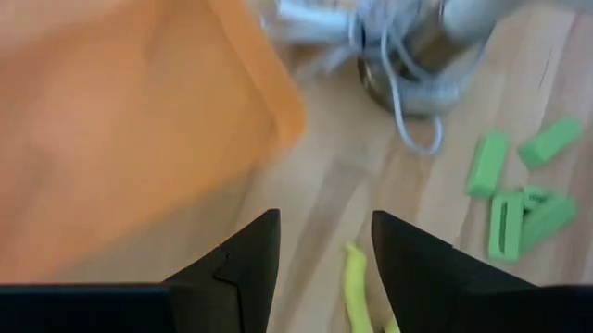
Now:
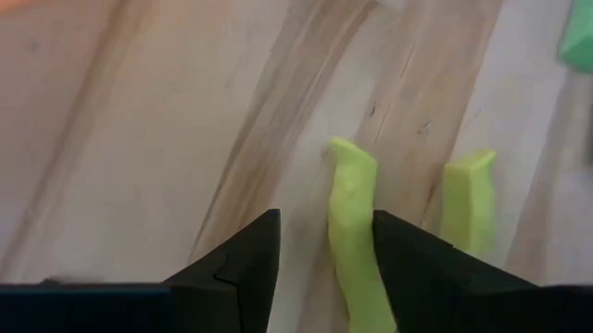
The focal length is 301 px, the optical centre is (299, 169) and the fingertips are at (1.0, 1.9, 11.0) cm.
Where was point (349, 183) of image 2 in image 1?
[353, 266]
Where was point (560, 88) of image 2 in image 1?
[467, 209]
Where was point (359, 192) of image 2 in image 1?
[356, 272]
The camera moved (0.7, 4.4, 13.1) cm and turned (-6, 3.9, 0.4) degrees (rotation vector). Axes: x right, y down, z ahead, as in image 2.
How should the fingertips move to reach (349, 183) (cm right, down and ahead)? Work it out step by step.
Match in image 1: (353, 266)
Lens distortion: too large to triangulate
Depth by eye ≈ 10.7 cm
Right of the camera = (x - centre x) * depth / focal length = (349 - 299) * 10.7 / 301 = 1.8 cm
Down from the camera = (y - centre y) * depth / focal length = (183 - 169) * 10.7 / 301 = 0.5 cm
Offset = (right, down, depth) - fingertips = (1.8, 0.5, 10.7) - (1.0, 1.9, 11.0) = (0.8, -1.4, -0.3) cm
Between the fingers? maybe
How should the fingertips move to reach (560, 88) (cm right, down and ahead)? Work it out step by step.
Match in image 1: (467, 209)
Lens distortion: small
With the camera's turn undone = (467, 209) rotated by (6, -3.9, -0.4) degrees = (440, 175)
Parallax in x = 440 - 560 = -120 px
Pixels from centre = 440 - 299 = 141 px
Depth = (focal length * move right - pixels from centre * move ahead) / parallax = (301 * 0.7 - 141 * 13.1) / (-120) = (210.7 - 1847.1) / (-120) = -1636.4 / (-120) = 13.6 cm
Right of the camera ≈ 12.0 cm
Down from the camera ≈ -3.7 cm
Offset = (right, down, depth) - fingertips = (12.0, -3.7, 13.6) - (1.0, 1.9, 11.0) = (11.0, -5.6, 2.6) cm
Between the fingers? no
